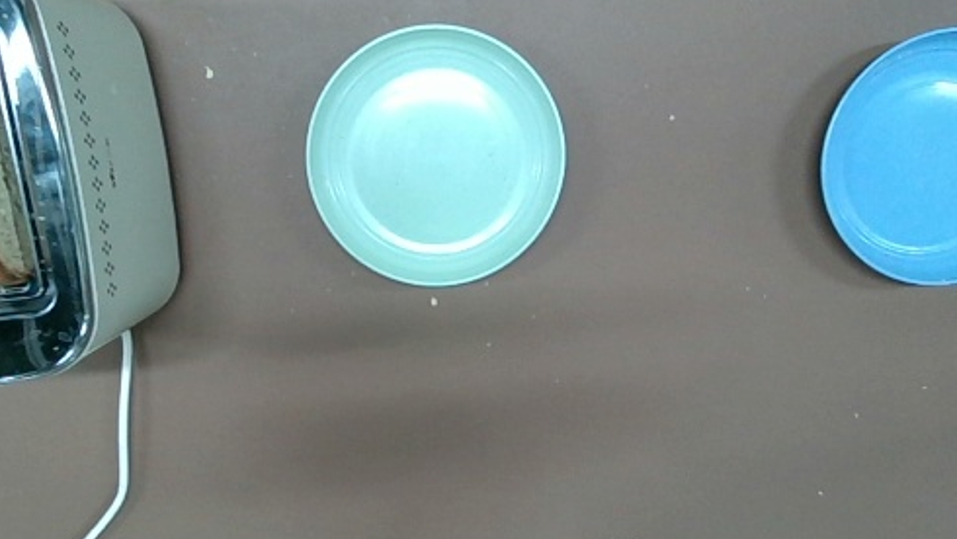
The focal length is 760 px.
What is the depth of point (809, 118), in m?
0.60
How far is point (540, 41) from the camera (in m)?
0.59
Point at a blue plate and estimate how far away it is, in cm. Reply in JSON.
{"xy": [936, 157], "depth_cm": 59.8}
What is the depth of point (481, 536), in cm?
66.6
